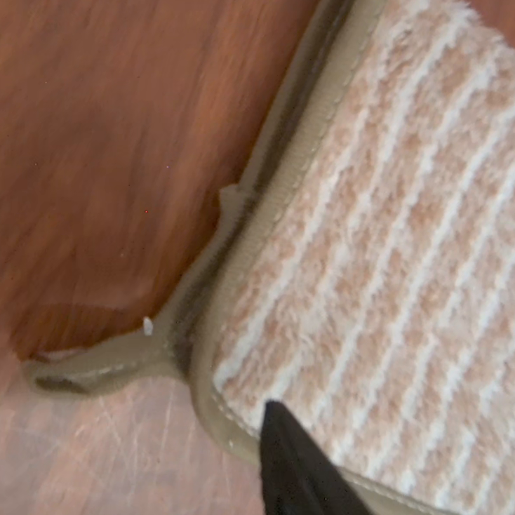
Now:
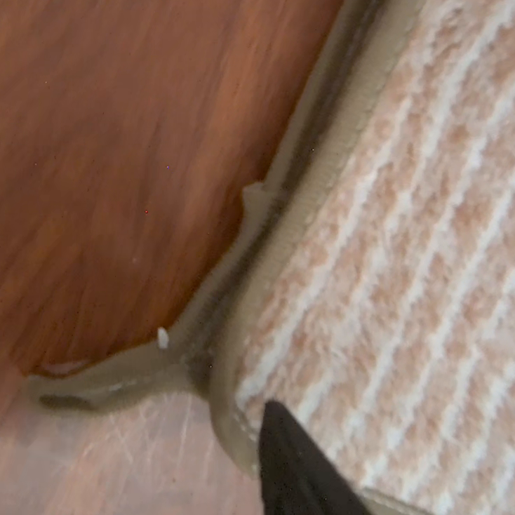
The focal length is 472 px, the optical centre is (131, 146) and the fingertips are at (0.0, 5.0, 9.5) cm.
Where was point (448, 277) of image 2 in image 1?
[405, 270]
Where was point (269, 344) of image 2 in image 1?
[243, 330]
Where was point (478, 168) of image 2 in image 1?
[430, 171]
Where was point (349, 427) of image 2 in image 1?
[317, 408]
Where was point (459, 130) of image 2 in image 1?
[412, 138]
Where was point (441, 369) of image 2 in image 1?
[401, 355]
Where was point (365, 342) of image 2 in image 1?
[331, 329]
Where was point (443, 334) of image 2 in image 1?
[401, 323]
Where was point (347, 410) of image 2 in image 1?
[315, 391]
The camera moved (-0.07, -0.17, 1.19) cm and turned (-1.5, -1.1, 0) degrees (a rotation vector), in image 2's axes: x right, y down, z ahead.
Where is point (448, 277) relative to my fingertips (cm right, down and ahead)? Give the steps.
In image 1: (405, 270)
Lens distortion: small
With the camera's turn undone = (405, 270) rotated by (1.5, 1.1, 0) degrees = (415, 258)
Parallax in x = 415 - 448 = -33 px
Pixels from centre = 415 - 131 = 284 px
Depth = (focal length * move right - pixels from centre * move ahead) / parallax = (472 * (-0.07) - 284 * 1.19) / (-33) = (-33.04 - 337.96) / (-33) = -371 / (-33) = 11.2 cm
Right of the camera: about 7.6 cm
Down from the camera: about 2.9 cm
Offset = (right, down, depth) - fingertips = (7.6, 2.9, 11.2) - (0.0, 5.0, 9.5) = (7.6, -2.1, 1.7) cm
Between the fingers? no
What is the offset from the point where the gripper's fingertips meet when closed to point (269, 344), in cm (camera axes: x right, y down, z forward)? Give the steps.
In image 1: (243, 330)
Lens distortion: small
With the camera's turn undone = (243, 330) rotated by (1.5, 1.1, 0) degrees = (251, 317)
Parallax in y = 317 - 344 = -27 px
Pixels from centre = 317 - 146 = 171 px
Depth = (focal length * move down - pixels from centre * move ahead) / parallax = (472 * (-0.17) - 171 * 1.19) / (-27) = (-80.24 - 203.49) / (-27) = -283.73 / (-27) = 10.5 cm
Right of the camera: about 3.1 cm
Down from the camera: about 4.1 cm
Offset = (right, down, depth) - fingertips = (3.1, 4.1, 10.5) - (0.0, 5.0, 9.5) = (3.1, -0.9, 1.0) cm
Between the fingers? maybe
